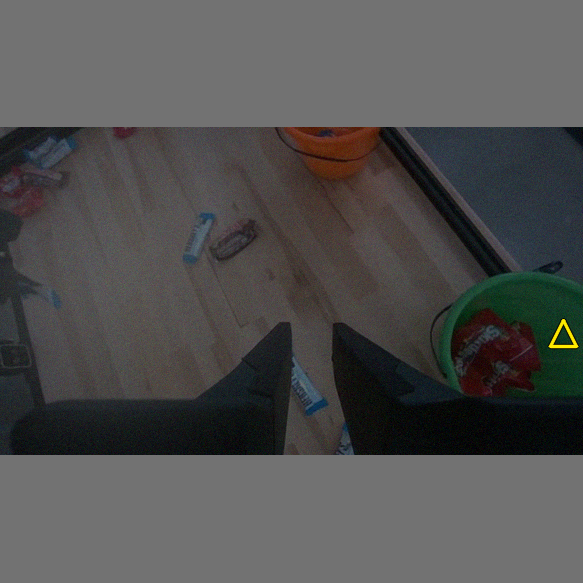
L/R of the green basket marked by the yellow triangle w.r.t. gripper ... Right.
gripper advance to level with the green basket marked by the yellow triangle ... 18.7 centimeters.
